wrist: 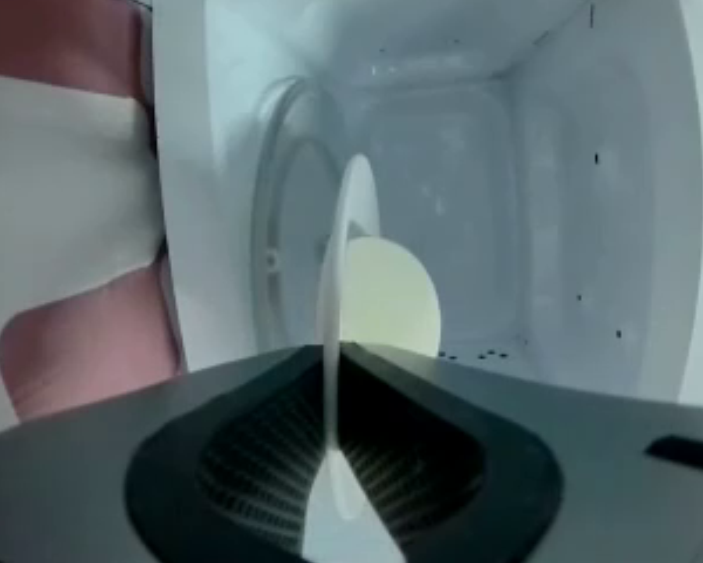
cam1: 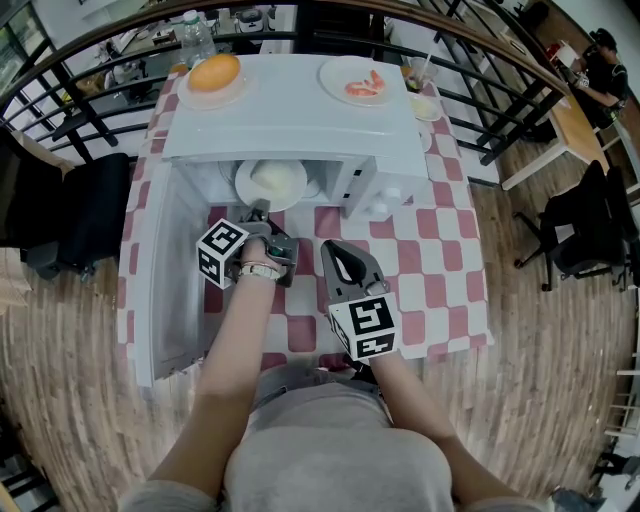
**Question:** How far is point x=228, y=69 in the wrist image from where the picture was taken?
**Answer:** 11.8 centimeters

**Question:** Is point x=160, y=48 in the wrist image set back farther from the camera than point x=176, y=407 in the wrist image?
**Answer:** yep

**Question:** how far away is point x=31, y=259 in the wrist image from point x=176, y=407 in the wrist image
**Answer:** 7.5 centimeters

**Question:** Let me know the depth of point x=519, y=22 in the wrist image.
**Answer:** 17.6 centimeters

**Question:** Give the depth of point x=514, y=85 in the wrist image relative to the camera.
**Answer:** 27.7 centimeters

